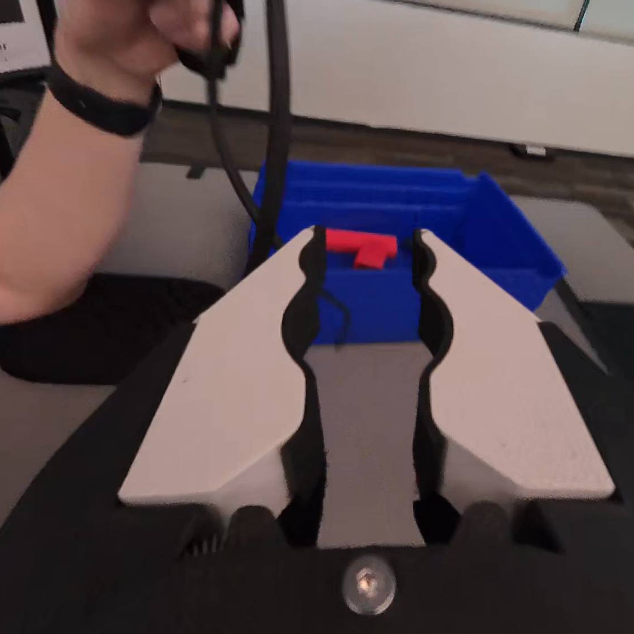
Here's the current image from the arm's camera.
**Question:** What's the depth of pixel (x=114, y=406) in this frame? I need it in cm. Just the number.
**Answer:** 8.3

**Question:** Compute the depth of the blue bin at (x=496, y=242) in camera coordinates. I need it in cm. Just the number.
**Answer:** 51.3

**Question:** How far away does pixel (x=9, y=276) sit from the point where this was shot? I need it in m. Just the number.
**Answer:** 0.398

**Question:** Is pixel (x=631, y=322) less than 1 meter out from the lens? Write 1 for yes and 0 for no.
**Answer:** 1

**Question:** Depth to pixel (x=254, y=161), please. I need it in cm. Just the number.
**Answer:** 236.4

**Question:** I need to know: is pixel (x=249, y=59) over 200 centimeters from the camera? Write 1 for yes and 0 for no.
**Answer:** 1

